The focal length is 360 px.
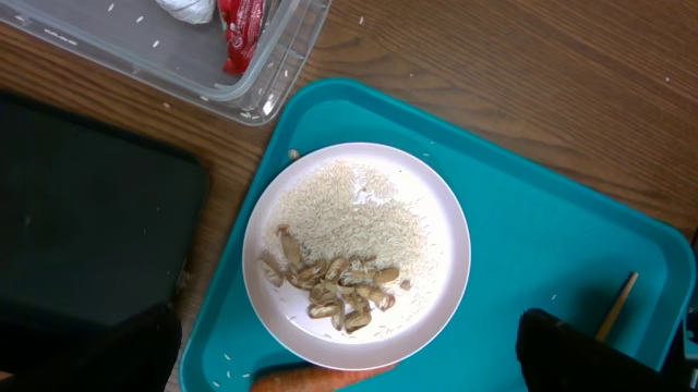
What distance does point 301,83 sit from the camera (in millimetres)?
296

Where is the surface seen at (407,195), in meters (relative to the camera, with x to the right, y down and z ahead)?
(0.049, -0.001, 0.302)

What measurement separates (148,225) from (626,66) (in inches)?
17.75

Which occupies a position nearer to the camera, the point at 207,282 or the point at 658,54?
the point at 207,282

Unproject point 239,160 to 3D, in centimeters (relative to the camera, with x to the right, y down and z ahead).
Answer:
(-9.2, -3.0, 29.4)

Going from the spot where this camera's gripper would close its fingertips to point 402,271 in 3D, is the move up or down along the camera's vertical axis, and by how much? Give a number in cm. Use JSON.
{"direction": "down", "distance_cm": 3.0}

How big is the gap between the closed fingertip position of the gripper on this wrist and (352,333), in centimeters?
22.1

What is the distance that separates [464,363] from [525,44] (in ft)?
0.972

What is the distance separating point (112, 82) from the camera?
0.915 ft

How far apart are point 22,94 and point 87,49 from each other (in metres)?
0.061

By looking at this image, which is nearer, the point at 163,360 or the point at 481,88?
the point at 163,360

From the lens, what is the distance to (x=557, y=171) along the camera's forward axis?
0.327 m

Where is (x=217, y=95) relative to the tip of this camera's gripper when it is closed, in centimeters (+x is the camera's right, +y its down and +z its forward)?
(-7.4, -9.1, 10.3)

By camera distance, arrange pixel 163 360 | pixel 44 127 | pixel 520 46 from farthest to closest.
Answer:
pixel 520 46, pixel 44 127, pixel 163 360

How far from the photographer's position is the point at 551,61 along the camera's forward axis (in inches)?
12.71

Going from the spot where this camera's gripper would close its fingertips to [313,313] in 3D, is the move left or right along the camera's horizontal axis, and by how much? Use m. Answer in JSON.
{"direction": "left", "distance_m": 0.029}

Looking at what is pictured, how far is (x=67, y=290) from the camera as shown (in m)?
0.277

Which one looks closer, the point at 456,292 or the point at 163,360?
the point at 163,360

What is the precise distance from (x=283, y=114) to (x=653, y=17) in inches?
14.20

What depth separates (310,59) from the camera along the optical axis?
0.297 m

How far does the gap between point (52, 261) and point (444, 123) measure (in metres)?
0.334

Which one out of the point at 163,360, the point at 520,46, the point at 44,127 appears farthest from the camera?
the point at 520,46

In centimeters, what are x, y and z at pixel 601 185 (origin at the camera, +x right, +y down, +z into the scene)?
(23.9, -1.1, 33.3)

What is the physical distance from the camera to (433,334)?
0.979 ft

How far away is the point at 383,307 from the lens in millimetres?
302

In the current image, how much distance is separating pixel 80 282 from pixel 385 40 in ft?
1.046

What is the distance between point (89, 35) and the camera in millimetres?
271
